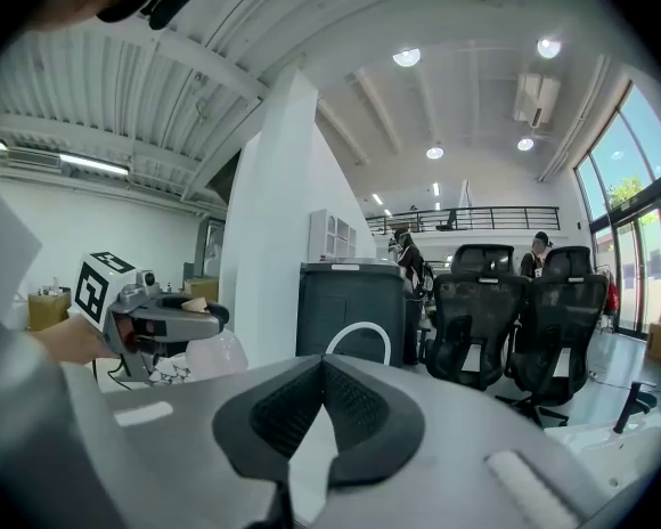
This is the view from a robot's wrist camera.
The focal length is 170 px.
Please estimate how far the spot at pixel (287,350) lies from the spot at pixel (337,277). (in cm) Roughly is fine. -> 43 centimetres
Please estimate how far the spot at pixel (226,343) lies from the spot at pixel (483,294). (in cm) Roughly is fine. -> 101 centimetres
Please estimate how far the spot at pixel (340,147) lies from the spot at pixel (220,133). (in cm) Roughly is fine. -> 479 centimetres
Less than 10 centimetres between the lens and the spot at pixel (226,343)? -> No
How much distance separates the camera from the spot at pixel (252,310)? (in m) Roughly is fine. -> 0.65 metres
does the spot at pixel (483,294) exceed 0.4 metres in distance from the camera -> Yes
